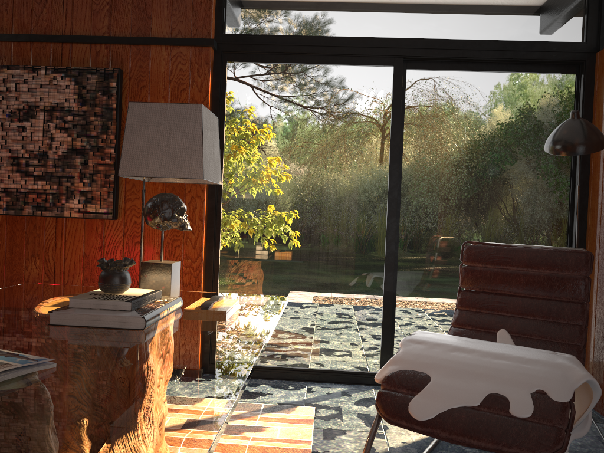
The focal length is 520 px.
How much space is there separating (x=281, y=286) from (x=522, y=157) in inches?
63.3

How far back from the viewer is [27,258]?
3.10 meters

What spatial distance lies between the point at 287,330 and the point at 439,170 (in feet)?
4.28

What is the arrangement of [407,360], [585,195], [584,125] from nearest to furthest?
[407,360] < [584,125] < [585,195]

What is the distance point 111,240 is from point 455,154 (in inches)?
82.0

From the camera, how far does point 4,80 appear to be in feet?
9.94

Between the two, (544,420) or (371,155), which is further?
(371,155)

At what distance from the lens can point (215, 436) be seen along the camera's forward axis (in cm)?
80

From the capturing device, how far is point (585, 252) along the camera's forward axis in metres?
2.38

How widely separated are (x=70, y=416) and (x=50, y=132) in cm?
257

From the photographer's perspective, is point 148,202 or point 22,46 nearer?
point 148,202

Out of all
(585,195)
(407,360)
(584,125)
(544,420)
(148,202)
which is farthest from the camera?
(585,195)

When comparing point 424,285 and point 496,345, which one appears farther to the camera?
point 424,285

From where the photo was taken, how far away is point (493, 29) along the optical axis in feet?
9.87

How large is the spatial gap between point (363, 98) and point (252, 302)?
1.57m

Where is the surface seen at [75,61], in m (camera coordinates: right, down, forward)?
(-1.33, -0.97, 3.06)

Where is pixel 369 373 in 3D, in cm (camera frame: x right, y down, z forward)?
(40, 87, 308)

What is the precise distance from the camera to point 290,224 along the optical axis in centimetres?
309

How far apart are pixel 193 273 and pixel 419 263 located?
133 centimetres

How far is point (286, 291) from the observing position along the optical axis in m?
3.10

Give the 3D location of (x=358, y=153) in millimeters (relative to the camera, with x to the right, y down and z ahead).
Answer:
(333, -427, 3064)

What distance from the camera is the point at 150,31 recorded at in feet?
9.96

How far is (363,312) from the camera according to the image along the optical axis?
121 inches
